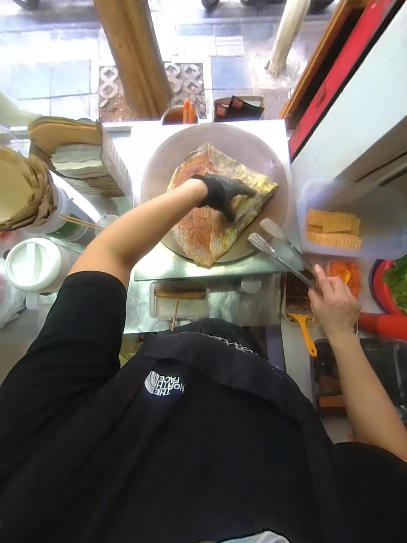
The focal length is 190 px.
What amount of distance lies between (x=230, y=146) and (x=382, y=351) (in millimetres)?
918

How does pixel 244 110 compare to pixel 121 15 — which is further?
pixel 121 15

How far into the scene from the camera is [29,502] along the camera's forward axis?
115mm

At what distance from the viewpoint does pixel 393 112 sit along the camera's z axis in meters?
0.395

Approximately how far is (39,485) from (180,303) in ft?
1.770

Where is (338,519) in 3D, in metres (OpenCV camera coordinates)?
(0.118, 0.215, 0.163)

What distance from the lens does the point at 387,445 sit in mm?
297

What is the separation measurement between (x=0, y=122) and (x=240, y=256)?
4.912 ft

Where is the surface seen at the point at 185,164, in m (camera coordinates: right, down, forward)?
(-0.051, -0.297, 0.517)

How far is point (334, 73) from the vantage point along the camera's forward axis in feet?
1.914

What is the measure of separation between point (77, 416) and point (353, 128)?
0.791 meters

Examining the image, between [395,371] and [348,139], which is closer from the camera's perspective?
[348,139]

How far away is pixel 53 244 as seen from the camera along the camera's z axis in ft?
1.525

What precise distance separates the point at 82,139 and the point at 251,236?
577mm

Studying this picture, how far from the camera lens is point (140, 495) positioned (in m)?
0.140

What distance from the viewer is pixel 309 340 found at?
0.568 m

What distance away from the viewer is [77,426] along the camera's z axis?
14.3cm

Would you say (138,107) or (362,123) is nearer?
(362,123)

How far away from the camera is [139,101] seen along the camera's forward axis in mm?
1794

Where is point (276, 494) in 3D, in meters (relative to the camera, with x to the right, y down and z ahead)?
(0.065, 0.200, 0.168)

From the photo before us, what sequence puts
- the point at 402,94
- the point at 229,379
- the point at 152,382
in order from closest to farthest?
the point at 152,382
the point at 229,379
the point at 402,94

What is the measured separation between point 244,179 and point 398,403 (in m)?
0.913

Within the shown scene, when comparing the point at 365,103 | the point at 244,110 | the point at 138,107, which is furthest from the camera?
the point at 138,107
